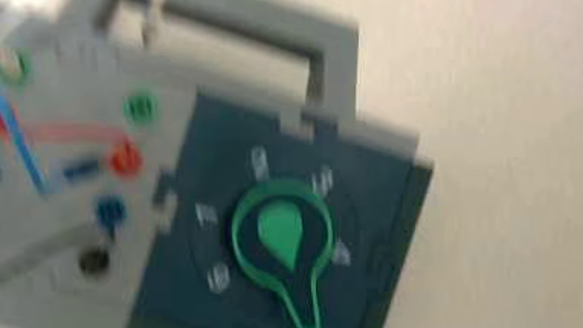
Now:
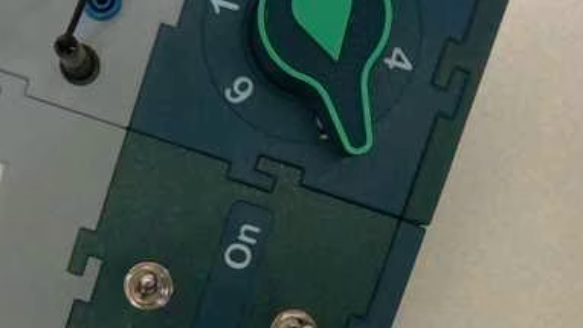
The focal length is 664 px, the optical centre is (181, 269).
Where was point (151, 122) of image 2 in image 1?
[151, 302]
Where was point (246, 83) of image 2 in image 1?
[223, 273]
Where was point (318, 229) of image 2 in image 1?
out of view
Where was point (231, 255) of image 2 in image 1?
out of view
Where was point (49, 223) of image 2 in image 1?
out of view
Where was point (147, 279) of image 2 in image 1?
out of view
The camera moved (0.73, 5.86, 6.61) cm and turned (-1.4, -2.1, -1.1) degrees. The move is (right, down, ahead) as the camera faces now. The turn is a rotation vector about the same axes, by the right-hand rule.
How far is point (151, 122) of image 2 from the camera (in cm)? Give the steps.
Same point in image 1: (151, 302)
Lens distortion: small
With the camera's turn undone = (151, 302) rotated by (1.4, 2.1, 1.1) degrees = (175, 285)
Disparity in y = 285 - 122 = 163 px
Pixels from centre = 285 - 269 = 16 px
Depth = (focal length · move down - pixels from centre · move ahead) / disparity = (664 · 5.86 - 16 · 6.61) / 163 = (3891.04 - 105.76) / 163 = 3785.28 / 163 = 23.2 cm
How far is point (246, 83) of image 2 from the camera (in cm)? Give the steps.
Same point in image 1: (223, 273)
Lens distortion: small
With the camera's turn undone = (223, 273) rotated by (1.4, 2.1, 1.1) degrees = (248, 258)
Disparity in y = 258 - 83 = 175 px
Pixels from centre = 258 - 269 = -11 px
Depth = (focal length · move down - pixels from centre · move ahead) / disparity = (664 · 5.86 - (-11) · 6.61) / 175 = (3891.04 - (-72.71)) / 175 = 3963.75 / 175 = 22.6 cm
